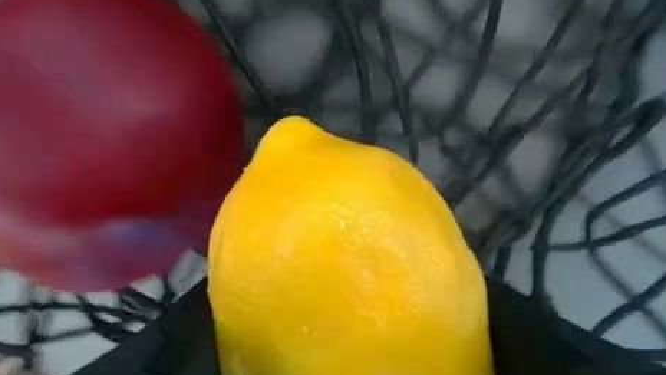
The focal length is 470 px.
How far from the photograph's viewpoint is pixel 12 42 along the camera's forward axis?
95 millimetres

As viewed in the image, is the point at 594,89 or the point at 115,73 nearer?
the point at 115,73

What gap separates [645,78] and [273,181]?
0.516 ft

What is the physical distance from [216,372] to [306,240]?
2.8 centimetres

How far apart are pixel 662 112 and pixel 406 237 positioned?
15.4 cm

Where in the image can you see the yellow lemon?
(336, 278)

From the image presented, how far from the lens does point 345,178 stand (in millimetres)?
72

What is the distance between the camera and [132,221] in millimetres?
107

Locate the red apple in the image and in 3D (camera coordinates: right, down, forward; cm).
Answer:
(71, 128), at (-5.7, -1.3, 9.6)

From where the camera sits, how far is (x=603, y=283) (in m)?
0.198

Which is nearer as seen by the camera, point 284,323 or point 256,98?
point 284,323

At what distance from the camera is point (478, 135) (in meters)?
0.179

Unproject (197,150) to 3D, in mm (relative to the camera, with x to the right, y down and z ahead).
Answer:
(-33, -9, 111)

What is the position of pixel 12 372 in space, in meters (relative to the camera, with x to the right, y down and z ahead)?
(-0.162, 0.093, 0.216)

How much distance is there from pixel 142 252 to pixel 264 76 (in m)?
0.084

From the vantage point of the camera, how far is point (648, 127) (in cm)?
17.6

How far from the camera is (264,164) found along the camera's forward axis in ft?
0.259

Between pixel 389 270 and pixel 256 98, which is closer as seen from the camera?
pixel 389 270

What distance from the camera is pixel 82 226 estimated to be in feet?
0.336
